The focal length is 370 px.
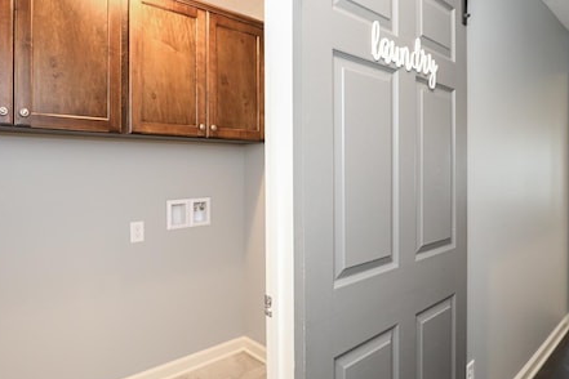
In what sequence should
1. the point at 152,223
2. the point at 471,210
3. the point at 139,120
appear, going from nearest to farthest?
the point at 471,210 → the point at 139,120 → the point at 152,223

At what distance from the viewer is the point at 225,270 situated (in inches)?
112

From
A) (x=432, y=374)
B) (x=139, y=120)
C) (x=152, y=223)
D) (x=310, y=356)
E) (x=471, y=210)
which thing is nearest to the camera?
(x=310, y=356)

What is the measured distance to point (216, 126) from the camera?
7.71 ft

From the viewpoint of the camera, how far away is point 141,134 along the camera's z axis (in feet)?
6.91

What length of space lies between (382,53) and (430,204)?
1.97ft

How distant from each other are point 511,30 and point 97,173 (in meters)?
2.61

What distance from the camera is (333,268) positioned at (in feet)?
3.43

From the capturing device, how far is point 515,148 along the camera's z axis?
2.09 meters

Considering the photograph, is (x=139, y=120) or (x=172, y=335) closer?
(x=139, y=120)

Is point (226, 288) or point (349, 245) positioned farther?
point (226, 288)

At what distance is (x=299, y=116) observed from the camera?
957 mm

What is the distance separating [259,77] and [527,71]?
1774 millimetres

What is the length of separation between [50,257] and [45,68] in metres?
1.02

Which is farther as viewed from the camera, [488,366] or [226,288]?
[226,288]

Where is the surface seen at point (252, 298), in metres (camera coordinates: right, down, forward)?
(-0.24, 0.83, 2.88)

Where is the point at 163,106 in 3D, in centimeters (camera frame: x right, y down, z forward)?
(-69, -48, 214)

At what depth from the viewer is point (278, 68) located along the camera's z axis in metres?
1.01

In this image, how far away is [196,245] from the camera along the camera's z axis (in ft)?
8.84

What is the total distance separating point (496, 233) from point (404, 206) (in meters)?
1.00

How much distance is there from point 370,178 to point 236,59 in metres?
1.65

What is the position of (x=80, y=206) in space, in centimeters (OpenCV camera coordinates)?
(-117, 10, 222)

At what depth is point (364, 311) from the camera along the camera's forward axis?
45.1 inches
